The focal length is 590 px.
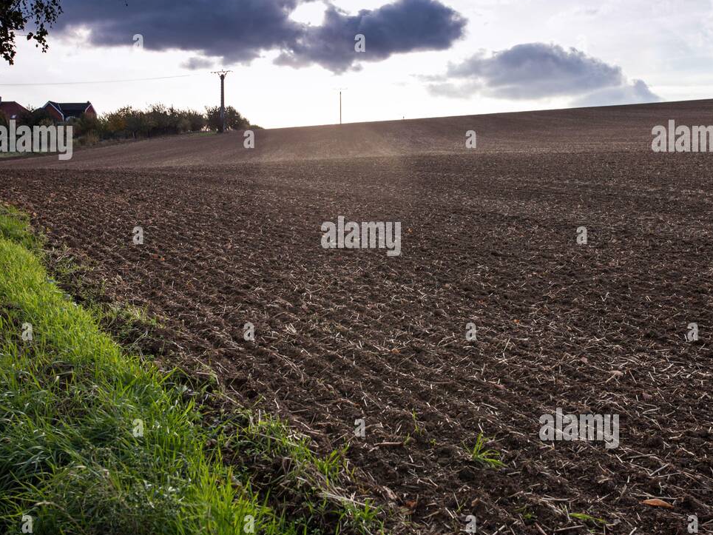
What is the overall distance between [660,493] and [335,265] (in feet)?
22.1

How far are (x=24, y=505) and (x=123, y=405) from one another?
3.25ft

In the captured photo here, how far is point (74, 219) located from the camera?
44.1ft

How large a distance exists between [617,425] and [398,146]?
37172 millimetres

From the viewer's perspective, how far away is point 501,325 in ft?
24.1

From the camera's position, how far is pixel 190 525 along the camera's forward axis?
3.00 meters

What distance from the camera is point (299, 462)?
4.05 metres

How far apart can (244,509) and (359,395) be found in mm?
2201

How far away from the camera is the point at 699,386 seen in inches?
224

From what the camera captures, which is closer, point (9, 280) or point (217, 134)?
point (9, 280)

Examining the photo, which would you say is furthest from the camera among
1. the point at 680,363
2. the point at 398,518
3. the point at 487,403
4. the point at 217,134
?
the point at 217,134

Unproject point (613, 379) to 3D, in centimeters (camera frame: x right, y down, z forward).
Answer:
(255, 112, 582)

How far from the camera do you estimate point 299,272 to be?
379 inches

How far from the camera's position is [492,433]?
188 inches

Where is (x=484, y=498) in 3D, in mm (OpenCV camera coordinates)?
(859, 1553, 3948)

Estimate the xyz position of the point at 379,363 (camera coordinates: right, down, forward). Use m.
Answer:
(0.24, 0.99, 6.06)

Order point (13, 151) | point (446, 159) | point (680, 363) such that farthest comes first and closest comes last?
point (13, 151), point (446, 159), point (680, 363)

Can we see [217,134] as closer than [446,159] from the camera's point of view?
No

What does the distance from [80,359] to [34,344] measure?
68 cm

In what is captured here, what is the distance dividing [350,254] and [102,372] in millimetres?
6536

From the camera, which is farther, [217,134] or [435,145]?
[217,134]

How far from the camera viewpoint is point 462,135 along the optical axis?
152 ft

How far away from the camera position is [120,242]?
11.5 meters
